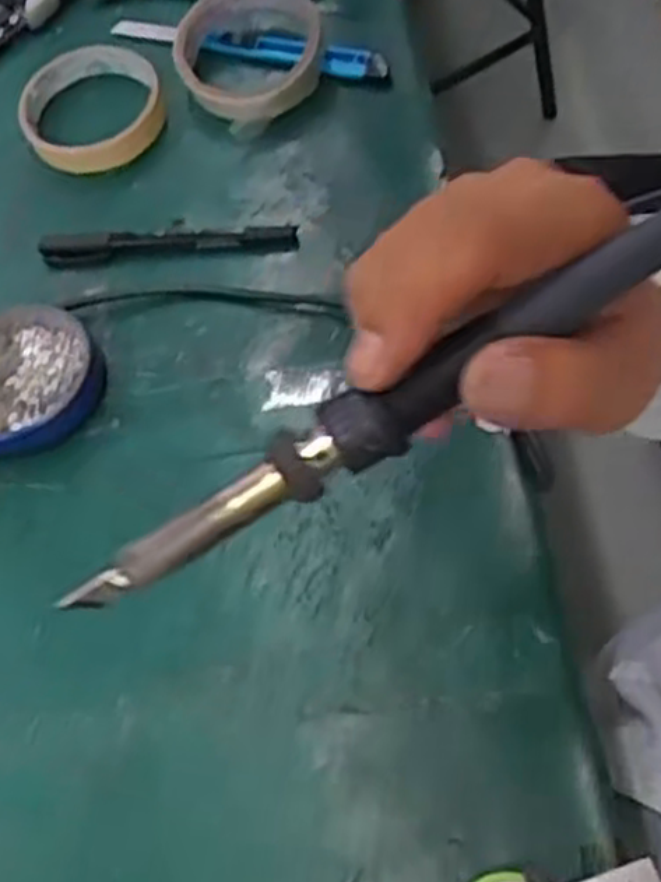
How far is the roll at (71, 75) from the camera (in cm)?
62.0
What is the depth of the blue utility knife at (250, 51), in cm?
64.4
